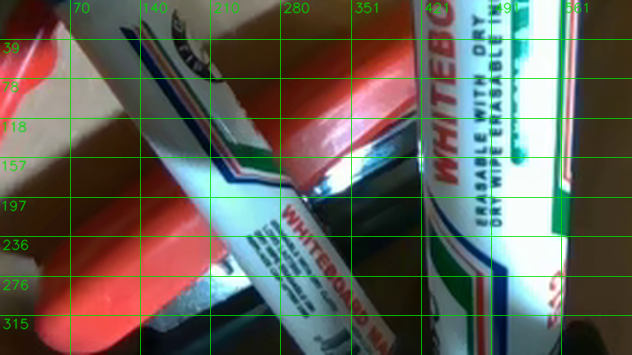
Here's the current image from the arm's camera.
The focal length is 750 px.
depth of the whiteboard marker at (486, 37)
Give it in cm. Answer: In camera coordinates, the whiteboard marker at (486, 37) has a depth of 6.0 centimetres.
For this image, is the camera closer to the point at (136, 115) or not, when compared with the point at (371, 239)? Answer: Yes
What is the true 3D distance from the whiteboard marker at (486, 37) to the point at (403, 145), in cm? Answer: Measured point to point, the whiteboard marker at (486, 37) and the point at (403, 145) are 8.6 centimetres apart.
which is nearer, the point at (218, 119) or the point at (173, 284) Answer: Measured from the camera, the closer of the point at (218, 119) and the point at (173, 284) is the point at (218, 119).
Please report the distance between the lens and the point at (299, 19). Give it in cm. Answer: The point at (299, 19) appears at a camera distance of 14.8 centimetres.
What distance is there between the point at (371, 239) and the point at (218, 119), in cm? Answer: The straight-line distance between the point at (371, 239) and the point at (218, 119) is 4.7 centimetres.
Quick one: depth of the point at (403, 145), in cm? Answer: The point at (403, 145) has a depth from the camera of 14.6 centimetres.
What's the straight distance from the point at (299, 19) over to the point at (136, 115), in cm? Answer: The point at (299, 19) and the point at (136, 115) are 4.2 centimetres apart.
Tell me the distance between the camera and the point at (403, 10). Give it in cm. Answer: The point at (403, 10) has a depth from the camera of 14.0 centimetres.
